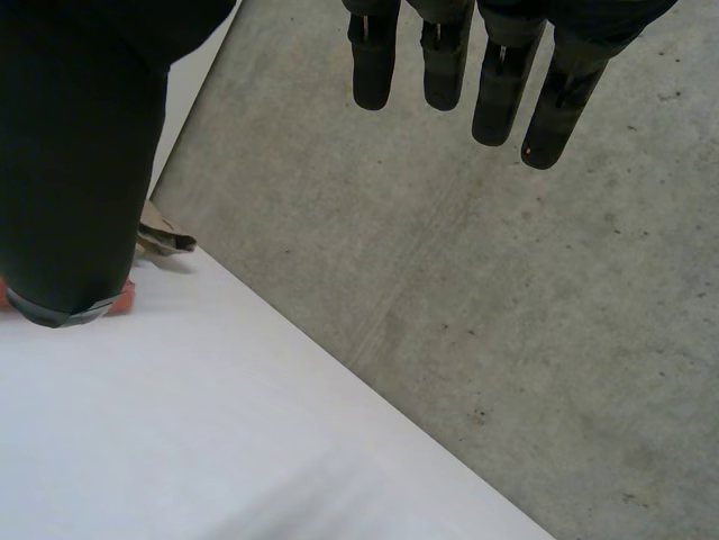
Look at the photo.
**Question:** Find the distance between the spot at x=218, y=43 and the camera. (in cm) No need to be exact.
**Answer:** 87 centimeters

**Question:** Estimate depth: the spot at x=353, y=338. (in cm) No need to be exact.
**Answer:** 74 centimeters

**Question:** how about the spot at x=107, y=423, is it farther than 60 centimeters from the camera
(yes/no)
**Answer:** no

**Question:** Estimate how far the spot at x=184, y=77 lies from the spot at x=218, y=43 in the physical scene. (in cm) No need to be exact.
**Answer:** 10 centimeters

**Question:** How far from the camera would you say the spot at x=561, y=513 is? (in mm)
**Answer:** 592 millimeters

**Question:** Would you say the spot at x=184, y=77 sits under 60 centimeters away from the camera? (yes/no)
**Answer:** no

